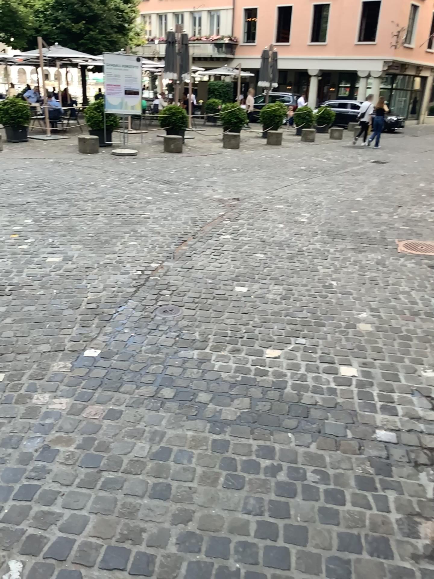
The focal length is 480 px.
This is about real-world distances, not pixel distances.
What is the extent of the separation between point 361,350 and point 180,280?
1739 millimetres

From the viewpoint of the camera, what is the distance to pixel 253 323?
3457 millimetres

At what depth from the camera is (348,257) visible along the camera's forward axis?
491cm

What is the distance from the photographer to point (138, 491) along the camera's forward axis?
6.28ft

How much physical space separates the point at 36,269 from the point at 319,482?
10.8 ft

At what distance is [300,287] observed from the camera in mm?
4156

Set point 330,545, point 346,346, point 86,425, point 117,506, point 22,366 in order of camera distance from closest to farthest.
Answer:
point 330,545 < point 117,506 < point 86,425 < point 22,366 < point 346,346

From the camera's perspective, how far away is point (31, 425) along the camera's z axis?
2295 millimetres

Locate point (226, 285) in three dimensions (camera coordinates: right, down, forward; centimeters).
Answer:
(9, 2, 415)

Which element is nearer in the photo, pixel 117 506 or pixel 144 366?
pixel 117 506

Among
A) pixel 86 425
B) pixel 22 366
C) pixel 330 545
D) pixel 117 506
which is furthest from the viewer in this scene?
pixel 22 366

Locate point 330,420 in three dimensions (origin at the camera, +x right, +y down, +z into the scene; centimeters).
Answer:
(57, 69, 239)

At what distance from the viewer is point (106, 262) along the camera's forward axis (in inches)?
181

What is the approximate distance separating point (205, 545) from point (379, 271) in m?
3.48

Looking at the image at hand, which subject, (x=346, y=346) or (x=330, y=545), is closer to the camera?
(x=330, y=545)

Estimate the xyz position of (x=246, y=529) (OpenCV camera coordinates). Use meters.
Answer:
(0.11, 0.90, 1.75)

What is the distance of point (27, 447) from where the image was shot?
2.14 meters

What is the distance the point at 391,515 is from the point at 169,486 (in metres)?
0.87

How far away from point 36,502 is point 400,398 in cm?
184

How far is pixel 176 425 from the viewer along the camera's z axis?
2.34 m

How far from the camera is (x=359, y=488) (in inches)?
77.2

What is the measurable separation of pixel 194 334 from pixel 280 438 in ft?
3.85

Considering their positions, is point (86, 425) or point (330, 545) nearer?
point (330, 545)
